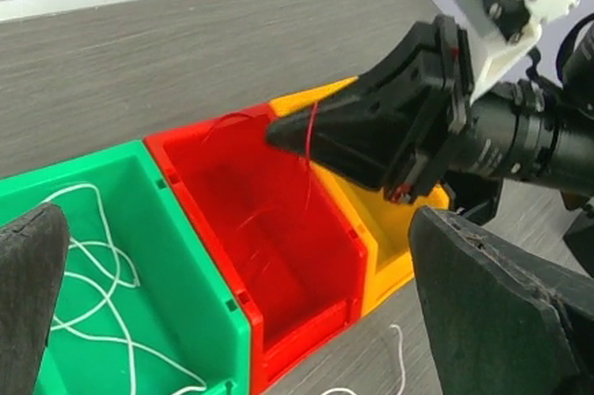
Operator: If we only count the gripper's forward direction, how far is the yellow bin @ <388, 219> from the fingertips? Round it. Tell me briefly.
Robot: 22 cm forward.
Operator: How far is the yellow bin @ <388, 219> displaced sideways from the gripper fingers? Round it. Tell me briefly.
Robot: Close to 13 cm right.
